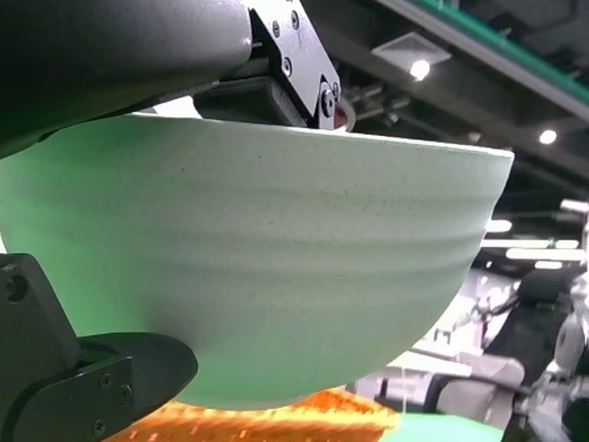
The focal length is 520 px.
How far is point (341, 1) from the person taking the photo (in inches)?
169.41

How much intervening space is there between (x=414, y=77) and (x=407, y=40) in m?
0.642

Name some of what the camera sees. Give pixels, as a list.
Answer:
- bowl (256, 250)

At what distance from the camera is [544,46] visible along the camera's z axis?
4275 mm

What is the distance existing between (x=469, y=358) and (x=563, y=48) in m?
3.311

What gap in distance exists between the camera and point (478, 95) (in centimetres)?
503.9

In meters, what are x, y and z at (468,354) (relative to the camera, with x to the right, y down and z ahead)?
(0.669, 0.513, 2.045)

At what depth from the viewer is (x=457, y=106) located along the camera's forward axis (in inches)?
201.25

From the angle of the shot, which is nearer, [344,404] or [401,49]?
[344,404]

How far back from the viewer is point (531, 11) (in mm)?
3831

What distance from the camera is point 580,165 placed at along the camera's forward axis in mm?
5708

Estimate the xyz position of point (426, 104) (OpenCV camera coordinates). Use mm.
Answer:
(1414, -1252, 5613)

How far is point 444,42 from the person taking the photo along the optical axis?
4.298 metres

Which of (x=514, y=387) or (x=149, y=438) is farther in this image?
(x=514, y=387)

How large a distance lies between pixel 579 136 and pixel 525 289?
3982 mm

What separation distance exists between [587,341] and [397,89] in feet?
17.959

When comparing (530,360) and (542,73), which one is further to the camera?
(542,73)

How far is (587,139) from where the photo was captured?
559.3cm
